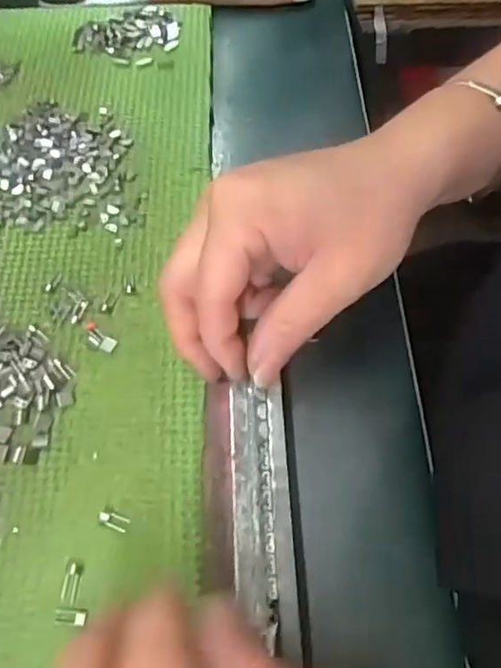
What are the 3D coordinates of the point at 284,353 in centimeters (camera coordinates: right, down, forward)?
(1.4, 0.6, 22.8)

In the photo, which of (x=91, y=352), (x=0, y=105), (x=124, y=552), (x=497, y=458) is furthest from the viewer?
(x=0, y=105)

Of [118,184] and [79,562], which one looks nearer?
[79,562]

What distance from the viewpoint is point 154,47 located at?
0.34 m

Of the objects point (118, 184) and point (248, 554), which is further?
point (118, 184)

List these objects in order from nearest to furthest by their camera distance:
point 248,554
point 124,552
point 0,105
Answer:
point 248,554, point 124,552, point 0,105

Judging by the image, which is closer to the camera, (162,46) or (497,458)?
(497,458)

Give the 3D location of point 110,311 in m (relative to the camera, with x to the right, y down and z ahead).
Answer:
(-0.065, -0.012, 0.275)

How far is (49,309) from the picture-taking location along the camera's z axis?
0.28 meters

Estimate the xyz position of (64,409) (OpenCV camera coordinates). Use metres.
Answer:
(-0.078, 0.030, 0.257)

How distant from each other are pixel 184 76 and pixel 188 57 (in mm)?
17

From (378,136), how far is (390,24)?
0.22 meters

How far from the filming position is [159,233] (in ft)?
0.95

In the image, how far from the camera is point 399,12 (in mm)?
390

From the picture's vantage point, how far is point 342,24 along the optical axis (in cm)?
36.6

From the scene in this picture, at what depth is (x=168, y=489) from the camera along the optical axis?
24.4 cm

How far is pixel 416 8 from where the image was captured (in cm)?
38.7

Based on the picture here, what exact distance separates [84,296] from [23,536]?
102 millimetres

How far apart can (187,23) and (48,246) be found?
17.7 centimetres

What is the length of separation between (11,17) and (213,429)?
0.31m

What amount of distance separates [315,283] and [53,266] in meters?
0.14

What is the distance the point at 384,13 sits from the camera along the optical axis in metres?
0.39

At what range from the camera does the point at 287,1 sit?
36.8 cm
